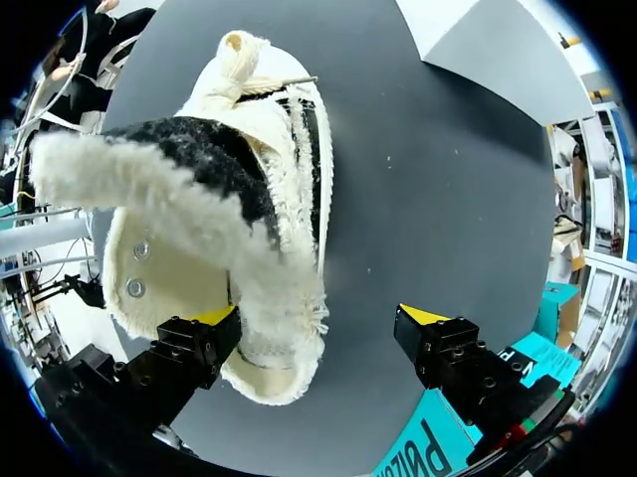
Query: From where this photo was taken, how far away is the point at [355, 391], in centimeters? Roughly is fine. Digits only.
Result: 18
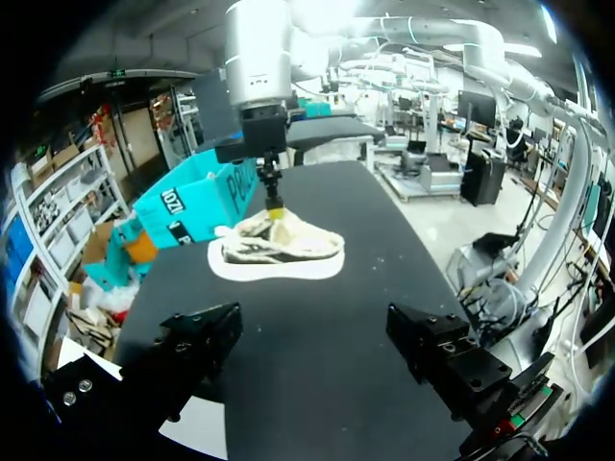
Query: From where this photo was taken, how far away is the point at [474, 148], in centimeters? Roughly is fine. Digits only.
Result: 149
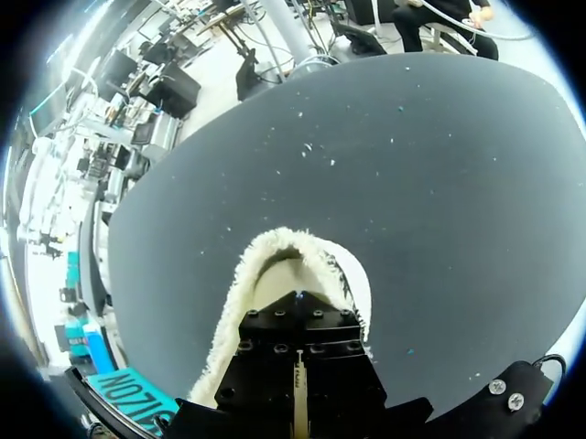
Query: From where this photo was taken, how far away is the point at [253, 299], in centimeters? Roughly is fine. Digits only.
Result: 10
